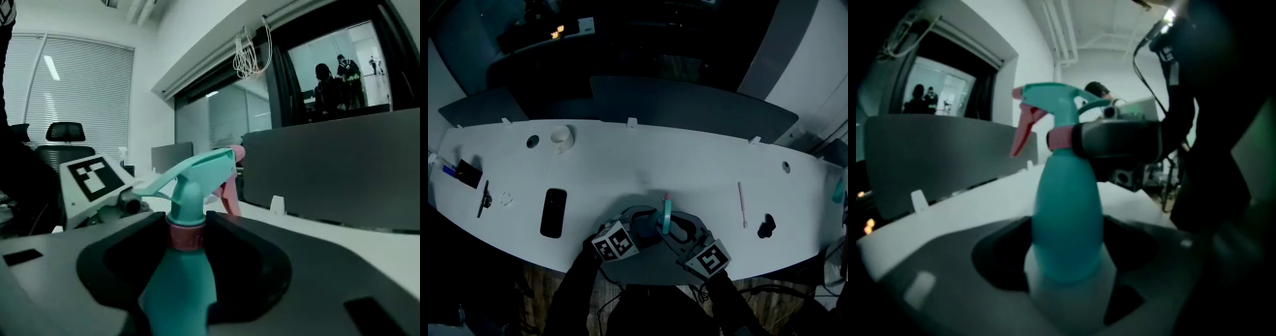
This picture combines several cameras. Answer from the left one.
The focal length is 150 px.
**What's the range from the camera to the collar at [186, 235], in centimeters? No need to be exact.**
approximately 10 centimeters

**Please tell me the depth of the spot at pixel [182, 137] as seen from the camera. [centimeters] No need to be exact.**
approximately 180 centimeters

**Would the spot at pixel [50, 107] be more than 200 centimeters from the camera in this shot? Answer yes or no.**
no

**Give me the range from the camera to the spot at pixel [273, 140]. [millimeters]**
approximately 412 millimeters

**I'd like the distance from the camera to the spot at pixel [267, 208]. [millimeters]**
approximately 470 millimeters

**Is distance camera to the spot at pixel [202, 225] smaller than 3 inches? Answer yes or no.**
no

